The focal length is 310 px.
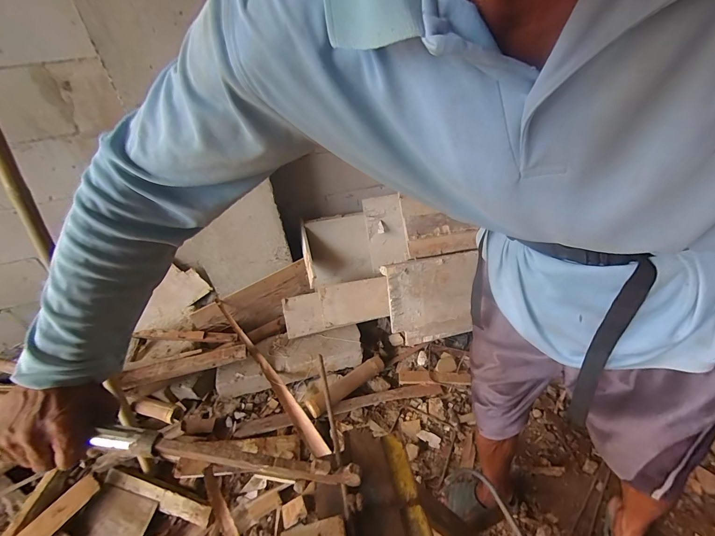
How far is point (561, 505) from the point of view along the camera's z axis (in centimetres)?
94.4

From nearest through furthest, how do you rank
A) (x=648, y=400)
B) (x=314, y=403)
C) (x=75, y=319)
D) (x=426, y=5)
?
(x=426, y=5) → (x=75, y=319) → (x=648, y=400) → (x=314, y=403)

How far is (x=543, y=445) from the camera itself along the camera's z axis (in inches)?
42.37

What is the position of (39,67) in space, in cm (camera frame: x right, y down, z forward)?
(-94.2, -59.5, 93.3)

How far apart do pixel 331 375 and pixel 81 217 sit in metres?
1.120

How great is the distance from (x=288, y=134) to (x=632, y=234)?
0.301 meters

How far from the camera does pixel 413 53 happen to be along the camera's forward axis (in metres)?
0.191

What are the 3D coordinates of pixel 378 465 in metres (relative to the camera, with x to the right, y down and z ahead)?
(0.024, 0.219, 0.350)

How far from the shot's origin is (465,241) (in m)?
1.385

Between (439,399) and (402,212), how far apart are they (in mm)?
775

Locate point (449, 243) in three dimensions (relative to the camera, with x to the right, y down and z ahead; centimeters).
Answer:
(40.5, -10.6, 138.3)

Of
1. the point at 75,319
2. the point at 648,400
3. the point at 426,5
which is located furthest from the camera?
the point at 648,400

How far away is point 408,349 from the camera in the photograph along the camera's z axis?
4.623 feet

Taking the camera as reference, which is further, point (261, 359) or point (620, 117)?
point (261, 359)

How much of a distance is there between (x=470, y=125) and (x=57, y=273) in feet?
1.417

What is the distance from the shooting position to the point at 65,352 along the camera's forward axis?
1.147 ft

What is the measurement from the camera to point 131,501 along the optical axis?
3.235ft

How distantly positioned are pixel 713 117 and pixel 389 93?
0.170 metres

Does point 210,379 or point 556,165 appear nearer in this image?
point 556,165

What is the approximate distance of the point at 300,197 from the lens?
53.73 inches

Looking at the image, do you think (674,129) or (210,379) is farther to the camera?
(210,379)

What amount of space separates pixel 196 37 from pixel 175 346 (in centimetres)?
131.0

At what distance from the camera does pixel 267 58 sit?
220 mm
